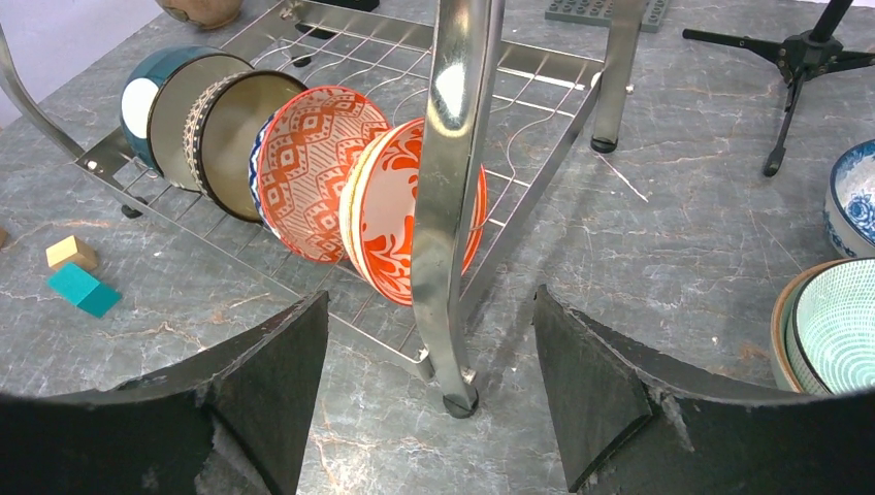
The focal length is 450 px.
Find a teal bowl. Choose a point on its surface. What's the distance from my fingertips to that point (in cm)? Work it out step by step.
Where the fingertips would meet: at (430, 299), depth ≈ 15.0 cm
Teal bowl: at (181, 69), depth ≈ 30.5 cm
Ahead = object depth − fingertip depth = 30.5 − 15.0 = 15.5 cm
Right of the fingertips ≈ -17.4 cm
Down from the fingertips ≈ -14.1 cm
Total distance = √(ahead² + right² + down²) = √(15.5² + (-17.4)² + (-14.1)²) = 27.2 cm
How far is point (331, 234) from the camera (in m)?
0.31
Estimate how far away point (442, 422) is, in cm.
28.8
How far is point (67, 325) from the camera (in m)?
0.38
